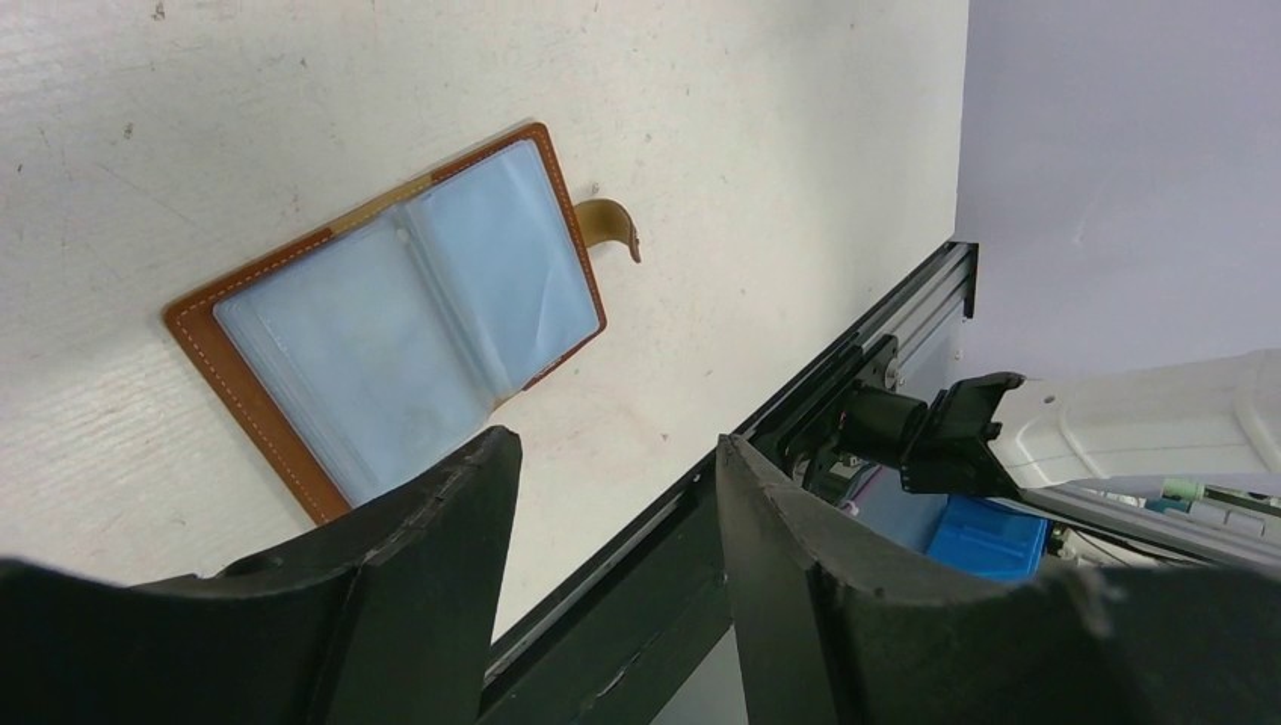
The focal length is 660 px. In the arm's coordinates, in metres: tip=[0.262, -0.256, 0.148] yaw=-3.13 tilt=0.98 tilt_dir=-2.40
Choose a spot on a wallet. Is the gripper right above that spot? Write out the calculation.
Wallet: pixel (370, 336)
Spot straight below the gripper: (354, 343)
Error right in the image: about 0.006 m
Error up in the image: about 0.002 m
Image right, in the arm's axes = (cos(yaw), sin(yaw)) = (cos(-3.13), sin(-3.13)) = (-1.000, -0.012)
Image up, in the arm's axes = (-sin(yaw), cos(yaw)) = (0.012, -1.000)
Move = error right * image right + error up * image up = 0.006 * (-1.000, -0.012) + 0.002 * (0.012, -1.000) = (-0.006, -0.002) m
Target = tip + move = (0.262, -0.256) + (-0.006, -0.002) = (0.256, -0.258) m
Length of the move = sqrt((-0.006)^2 + (-0.002)^2) = 0.006 m
Lined up (within 0.02 m)? 0.006 < 0.02, so yes
